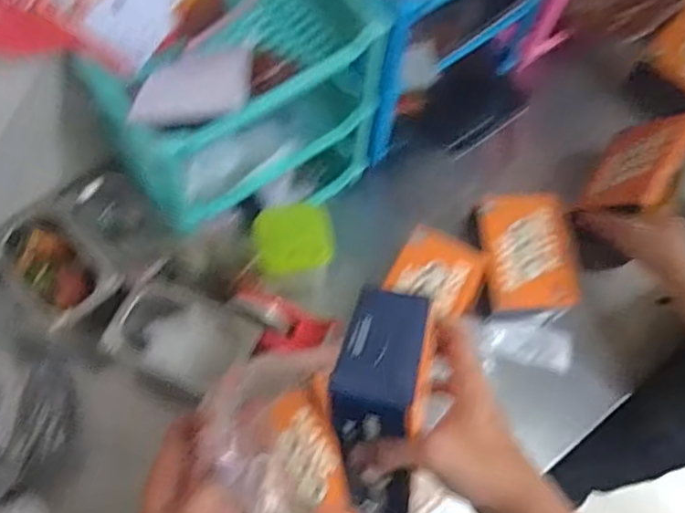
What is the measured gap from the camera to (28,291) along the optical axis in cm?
75.3

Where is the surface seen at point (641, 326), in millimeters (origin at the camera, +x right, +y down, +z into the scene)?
(425, 101, 888)

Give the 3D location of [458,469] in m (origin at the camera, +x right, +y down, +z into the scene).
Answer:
(0.079, 0.146, 0.414)

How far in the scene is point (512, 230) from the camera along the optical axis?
0.868 metres

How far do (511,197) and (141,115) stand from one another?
52.5 centimetres

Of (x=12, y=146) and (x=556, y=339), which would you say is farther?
(x=556, y=339)

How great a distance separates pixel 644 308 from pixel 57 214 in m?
0.828

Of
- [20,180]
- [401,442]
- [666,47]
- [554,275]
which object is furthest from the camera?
[666,47]

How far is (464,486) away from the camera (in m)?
0.411

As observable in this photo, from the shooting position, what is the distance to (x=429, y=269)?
846 mm

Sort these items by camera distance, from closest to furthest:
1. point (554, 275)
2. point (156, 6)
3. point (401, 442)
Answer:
point (401, 442), point (156, 6), point (554, 275)

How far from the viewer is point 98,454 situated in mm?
828

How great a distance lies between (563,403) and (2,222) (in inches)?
30.84

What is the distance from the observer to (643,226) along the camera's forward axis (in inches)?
32.03

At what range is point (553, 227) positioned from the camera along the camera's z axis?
0.869 meters

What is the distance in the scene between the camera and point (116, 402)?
84.5 centimetres

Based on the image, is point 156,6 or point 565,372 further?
point 565,372

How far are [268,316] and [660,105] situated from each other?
768 millimetres

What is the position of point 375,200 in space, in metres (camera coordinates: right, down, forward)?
(0.054, -0.091, 1.005)

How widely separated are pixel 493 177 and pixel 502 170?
1.9 centimetres

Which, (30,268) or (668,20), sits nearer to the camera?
(30,268)

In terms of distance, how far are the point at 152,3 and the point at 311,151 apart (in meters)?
0.251

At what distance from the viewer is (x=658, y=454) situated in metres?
1.104
